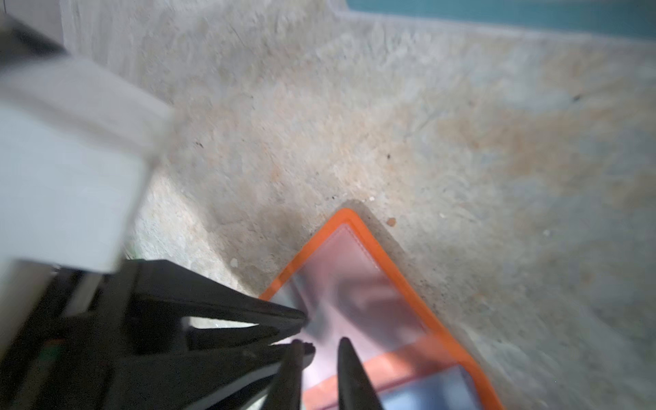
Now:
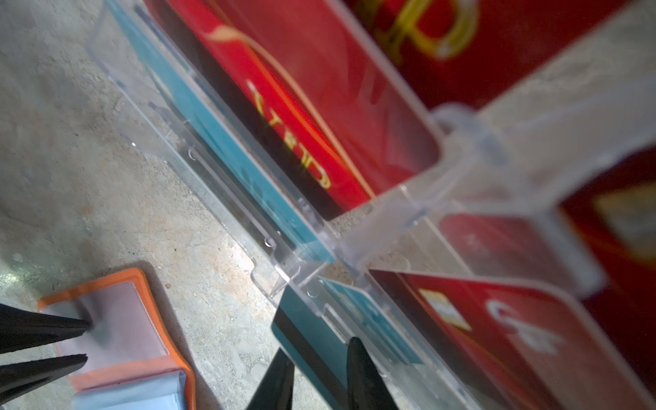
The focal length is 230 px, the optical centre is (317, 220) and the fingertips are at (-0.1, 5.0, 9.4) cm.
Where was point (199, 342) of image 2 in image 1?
[476, 307]
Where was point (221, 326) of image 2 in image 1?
[523, 257]
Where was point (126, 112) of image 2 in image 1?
[288, 21]
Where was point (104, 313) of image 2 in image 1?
[319, 294]
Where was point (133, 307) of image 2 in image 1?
[357, 266]
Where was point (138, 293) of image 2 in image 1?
[356, 244]
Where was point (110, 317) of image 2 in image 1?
[328, 295]
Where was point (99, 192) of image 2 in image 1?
[282, 143]
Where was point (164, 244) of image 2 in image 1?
[370, 158]
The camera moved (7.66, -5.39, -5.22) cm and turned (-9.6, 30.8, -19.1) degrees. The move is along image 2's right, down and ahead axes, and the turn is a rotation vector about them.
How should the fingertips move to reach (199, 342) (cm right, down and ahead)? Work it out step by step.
In image 1: (476, 307)
Lens distortion: small
Without the rotation = (476, 307) rotated by (9.6, -30.8, 19.1) degrees = (308, 275)
Disparity in x = 308 - 199 = 109 px
Pixels from centre = 308 - 317 = -9 px
Depth = (focal length × move right - pixels from centre × move ahead) / disparity = (230 × 7.66 - (-9) × (-5.22)) / 109 = (1761.8 - 46.98) / 109 = 1714.82 / 109 = 15.7 cm
Right of the camera ≈ -8.0 cm
Down from the camera ≈ 7.7 cm
Offset = (right, down, depth) - fingertips = (-8.0, 7.7, 15.7) - (-0.1, 5.0, 9.4) = (-7.9, 2.7, 6.3) cm
If I closed now, would that point be between the fingertips? no
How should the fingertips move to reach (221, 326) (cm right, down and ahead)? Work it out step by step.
In image 1: (523, 257)
Lens distortion: small
Without the rotation = (523, 257) rotated by (9.6, -30.8, 19.1) degrees = (350, 245)
Disparity in x = 350 - 221 = 129 px
Pixels from centre = 350 - 317 = 33 px
Depth = (focal length × move right - pixels from centre × move ahead) / disparity = (230 × 7.66 - 33 × (-5.22)) / 129 = (1761.8 - (-172.26)) / 129 = 1934.06 / 129 = 15.0 cm
Right of the camera ≈ -6.2 cm
Down from the camera ≈ 6.4 cm
Offset = (right, down, depth) - fingertips = (-6.2, 6.4, 15.0) - (-0.1, 5.0, 9.4) = (-6.1, 1.4, 5.6) cm
If I closed now, would that point be between the fingertips? no
